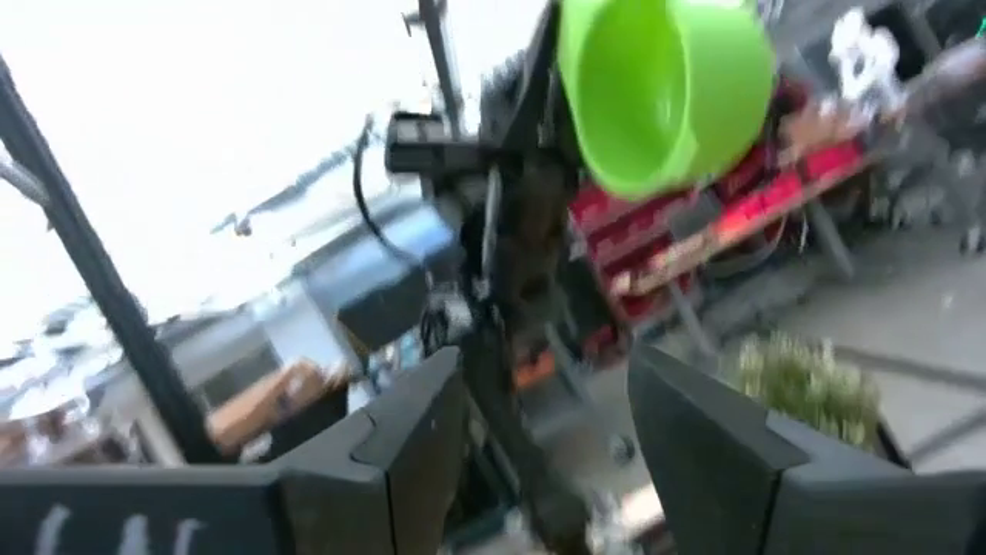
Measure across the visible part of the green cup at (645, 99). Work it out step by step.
True size ≈ 8.6 cm
Endpoints: (569, 99), (769, 99)
Apparent size = 769 - 569 = 200 px
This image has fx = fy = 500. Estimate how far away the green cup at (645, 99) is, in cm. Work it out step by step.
Distance = focal length * true size / apparent size = 500 * 8.6 / 200 = 21.5 cm
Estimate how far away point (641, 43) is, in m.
0.213
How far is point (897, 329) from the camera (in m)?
2.523
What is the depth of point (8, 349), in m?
3.256
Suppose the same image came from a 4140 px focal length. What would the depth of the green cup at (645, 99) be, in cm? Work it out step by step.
Distance = focal length * true size / apparent size = 4140 * 8.6 / 200 = 178.0 cm
